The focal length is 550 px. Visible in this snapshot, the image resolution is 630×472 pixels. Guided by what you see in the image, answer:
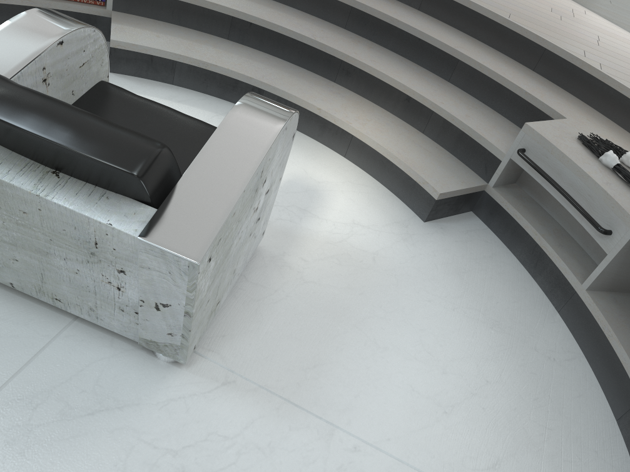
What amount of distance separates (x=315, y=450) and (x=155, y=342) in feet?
1.76

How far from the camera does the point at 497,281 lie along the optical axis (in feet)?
7.85

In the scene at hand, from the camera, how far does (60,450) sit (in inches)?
53.6

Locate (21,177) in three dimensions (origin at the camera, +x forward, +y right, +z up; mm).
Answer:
(1253, -664, 133)

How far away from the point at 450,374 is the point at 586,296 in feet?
2.38

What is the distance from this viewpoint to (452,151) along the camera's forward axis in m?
2.77

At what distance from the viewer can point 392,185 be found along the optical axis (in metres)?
2.66

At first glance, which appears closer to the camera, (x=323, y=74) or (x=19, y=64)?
(x=19, y=64)

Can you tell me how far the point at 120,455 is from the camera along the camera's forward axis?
54.9 inches

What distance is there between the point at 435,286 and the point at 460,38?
1619 mm

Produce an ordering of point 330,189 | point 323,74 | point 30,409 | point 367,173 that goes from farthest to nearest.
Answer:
point 323,74, point 367,173, point 330,189, point 30,409

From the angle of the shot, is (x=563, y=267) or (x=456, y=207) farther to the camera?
(x=456, y=207)

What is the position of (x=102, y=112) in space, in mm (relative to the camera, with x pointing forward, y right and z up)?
(1727, -664, 388)

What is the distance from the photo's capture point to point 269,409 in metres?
1.61

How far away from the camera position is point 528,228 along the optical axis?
2.50 metres

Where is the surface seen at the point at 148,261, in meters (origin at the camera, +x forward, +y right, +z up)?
(1.27, -0.38, -0.06)

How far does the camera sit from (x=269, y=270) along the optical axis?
2032 mm

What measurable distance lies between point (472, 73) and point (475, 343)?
155 centimetres

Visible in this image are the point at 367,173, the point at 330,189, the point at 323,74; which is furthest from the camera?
the point at 323,74

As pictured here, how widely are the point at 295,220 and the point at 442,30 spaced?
160 cm

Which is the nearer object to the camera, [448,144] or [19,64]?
[19,64]

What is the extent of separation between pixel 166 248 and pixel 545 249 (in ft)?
5.88

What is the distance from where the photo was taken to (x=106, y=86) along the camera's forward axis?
5.92 ft
